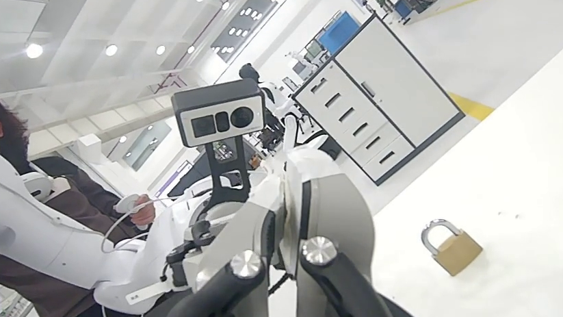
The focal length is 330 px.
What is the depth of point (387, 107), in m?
1.99
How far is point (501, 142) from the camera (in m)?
0.44
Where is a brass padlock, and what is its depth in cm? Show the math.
Position in the image: (459, 249)
Edges: (434, 258), (462, 230)
Size in pixels = √((462 − 434)² + (258 − 230)²) = 40 px
Physical size ≈ 4.1 cm
Distance from the camera = focal length × physical size ÷ size in pixels = 330 × 4.1 ÷ 40 = 33.8 cm
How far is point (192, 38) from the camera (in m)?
5.92
